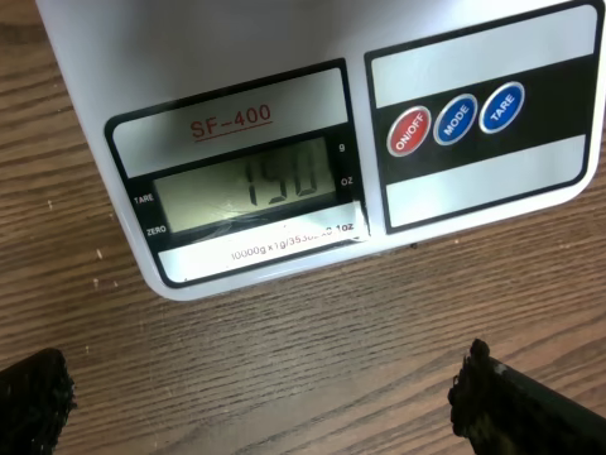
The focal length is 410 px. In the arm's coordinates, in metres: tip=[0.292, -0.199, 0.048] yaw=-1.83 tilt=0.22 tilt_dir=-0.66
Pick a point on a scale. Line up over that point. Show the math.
Scale: pixel (318, 132)
Going straight down, the gripper lands at: (256, 281)
Error right in the picture ≈ 0.017 m
Error up in the picture ≈ 0.054 m
Picture right, in the arm's axes = (cos(yaw), sin(yaw)) = (cos(-1.83), sin(-1.83)) = (-0.256, -0.967)
Picture up, in the arm's axes = (-sin(yaw), cos(yaw)) = (0.967, -0.256)
Move = error right × picture right + error up × picture up = 0.017 × (-0.256, -0.967) + 0.054 × (0.967, -0.256) = (0.048, -0.030) m
Goal = tip + move = (0.292, -0.199) + (0.048, -0.030) = (0.340, -0.229) m
Length of the move = √(0.048² + (-0.030)²) = 0.057 m
Lined up already (within 0.02 m)? 0.057 ≥ 0.02, so no
